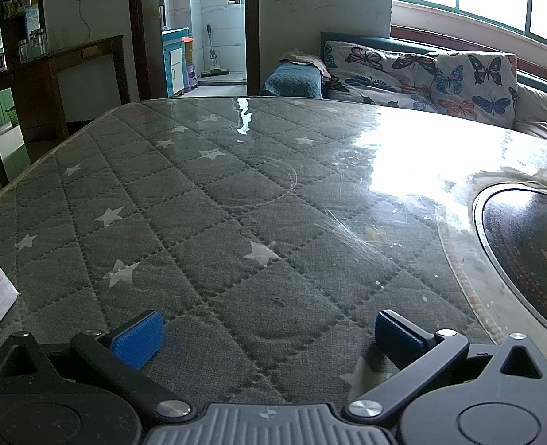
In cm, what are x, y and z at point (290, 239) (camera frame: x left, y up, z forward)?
(-1.1, -1.1, 21.5)

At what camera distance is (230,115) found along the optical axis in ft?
1.410

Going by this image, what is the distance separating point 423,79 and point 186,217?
5.578 ft

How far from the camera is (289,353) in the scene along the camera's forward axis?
0.480ft

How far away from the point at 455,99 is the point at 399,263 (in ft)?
5.621

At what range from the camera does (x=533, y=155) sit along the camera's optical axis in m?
0.382

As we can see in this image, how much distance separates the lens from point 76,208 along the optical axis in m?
0.247

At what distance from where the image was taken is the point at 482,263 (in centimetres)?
19.9

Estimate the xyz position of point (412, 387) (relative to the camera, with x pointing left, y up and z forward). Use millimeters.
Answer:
(-36, -42, 71)

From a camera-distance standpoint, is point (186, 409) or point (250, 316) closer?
point (186, 409)

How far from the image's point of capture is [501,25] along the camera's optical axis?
1.860m

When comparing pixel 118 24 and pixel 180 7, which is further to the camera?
pixel 180 7

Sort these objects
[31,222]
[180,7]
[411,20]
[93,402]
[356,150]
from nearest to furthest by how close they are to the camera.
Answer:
1. [93,402]
2. [31,222]
3. [356,150]
4. [411,20]
5. [180,7]

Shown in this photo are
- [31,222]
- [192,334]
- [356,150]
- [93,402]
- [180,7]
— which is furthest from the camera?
[180,7]

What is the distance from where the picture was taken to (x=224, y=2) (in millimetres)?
3440

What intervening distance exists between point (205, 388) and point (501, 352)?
119 millimetres

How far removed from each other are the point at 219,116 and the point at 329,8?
1668 mm

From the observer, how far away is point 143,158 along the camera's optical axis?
32.3 centimetres

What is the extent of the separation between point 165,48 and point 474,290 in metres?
3.086

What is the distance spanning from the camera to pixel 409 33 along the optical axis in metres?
1.746

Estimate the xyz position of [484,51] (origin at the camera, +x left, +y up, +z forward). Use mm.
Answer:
(-1425, 1176, 1662)

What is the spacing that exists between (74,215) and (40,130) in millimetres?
2707

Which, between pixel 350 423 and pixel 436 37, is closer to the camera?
pixel 350 423
